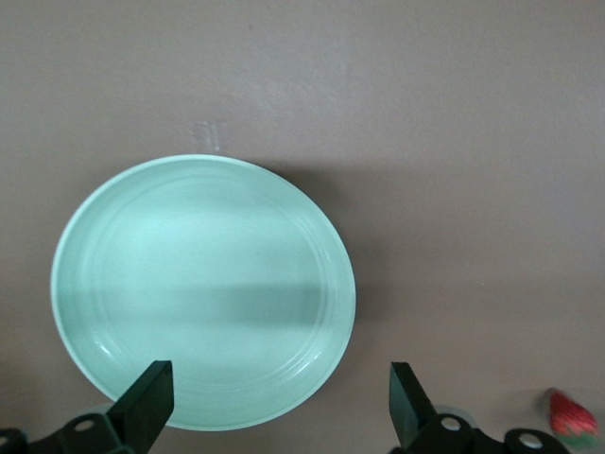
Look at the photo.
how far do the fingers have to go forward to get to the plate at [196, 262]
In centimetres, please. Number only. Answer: 9.5
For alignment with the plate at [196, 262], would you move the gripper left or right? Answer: left
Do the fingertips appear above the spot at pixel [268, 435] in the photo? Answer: yes
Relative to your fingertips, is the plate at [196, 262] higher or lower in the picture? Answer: higher
